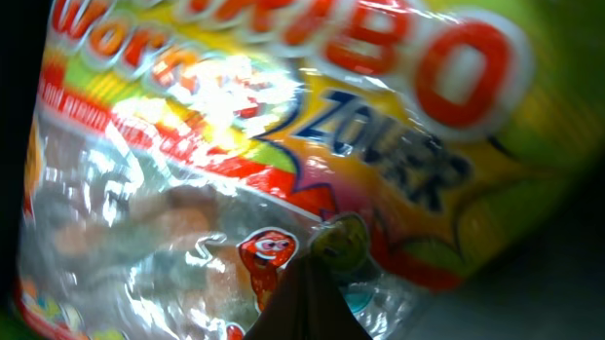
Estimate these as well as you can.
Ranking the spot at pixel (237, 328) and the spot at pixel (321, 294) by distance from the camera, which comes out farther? the spot at pixel (237, 328)
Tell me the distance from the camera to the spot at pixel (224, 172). 9.2 centimetres
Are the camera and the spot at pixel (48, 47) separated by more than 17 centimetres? nope
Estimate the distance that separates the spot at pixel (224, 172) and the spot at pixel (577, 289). 10.7 centimetres
